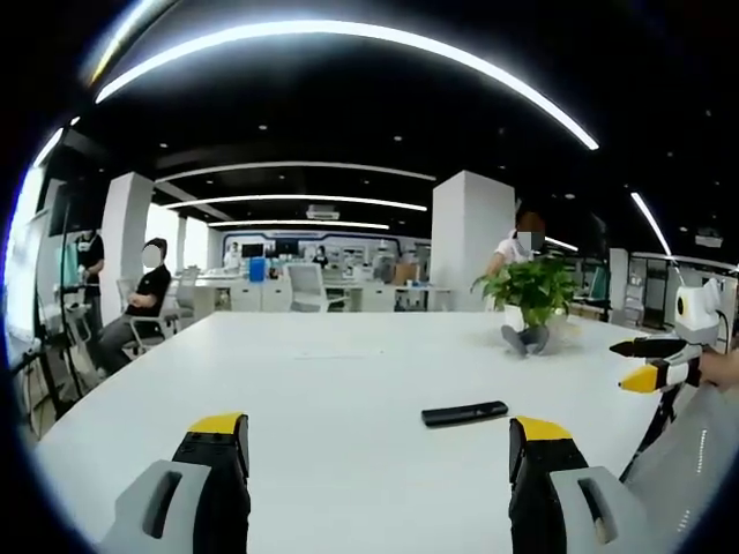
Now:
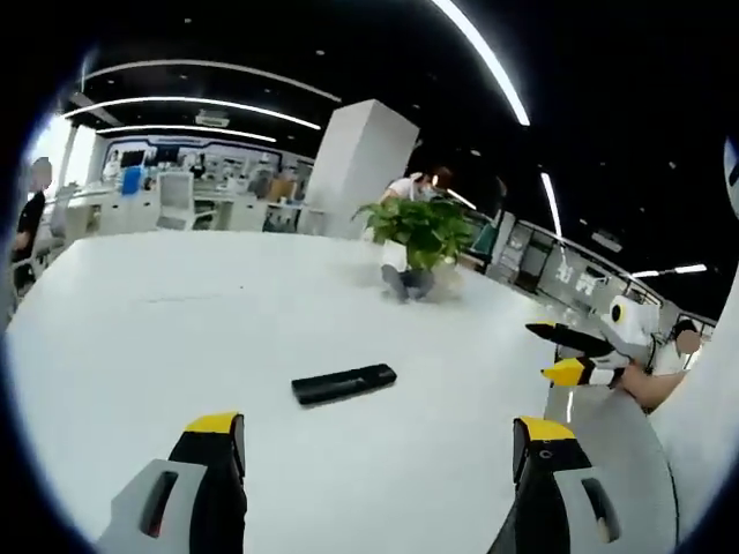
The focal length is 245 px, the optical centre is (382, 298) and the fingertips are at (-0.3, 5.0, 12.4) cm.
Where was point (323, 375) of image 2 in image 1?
[448, 408]
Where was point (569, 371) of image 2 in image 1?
[644, 376]
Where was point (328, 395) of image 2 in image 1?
[451, 420]
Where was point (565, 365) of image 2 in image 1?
[639, 372]
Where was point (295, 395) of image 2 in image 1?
[423, 420]
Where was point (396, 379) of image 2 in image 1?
[508, 411]
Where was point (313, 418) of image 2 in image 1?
[437, 438]
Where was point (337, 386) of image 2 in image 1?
[459, 415]
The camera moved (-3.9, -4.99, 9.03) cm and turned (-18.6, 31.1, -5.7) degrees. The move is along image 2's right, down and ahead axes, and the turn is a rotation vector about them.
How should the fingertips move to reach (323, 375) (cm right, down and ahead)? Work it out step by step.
Match in image 1: (448, 408)
Lens distortion: too large to triangulate
Depth ≈ 30.9 cm
Right of the camera ≈ -7.9 cm
Down from the camera ≈ 10.4 cm
From the fingertips = (right, down, depth) - fingertips = (-7.9, 10.4, 30.9) - (-0.3, 5.0, 12.4) = (-7.6, 5.4, 18.5) cm
Would closing now pinch that exact spot? no
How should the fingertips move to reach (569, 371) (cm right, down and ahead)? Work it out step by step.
Match in image 1: (644, 376)
Lens distortion: too large to triangulate
Depth ≈ 23.2 cm
Right of the camera ≈ 23.7 cm
Down from the camera ≈ 9.2 cm
From the fingertips = (right, down, depth) - fingertips = (23.7, 9.2, 23.2) - (-0.3, 5.0, 12.4) = (24.0, 4.2, 10.8) cm
Would closing now pinch that exact spot? no
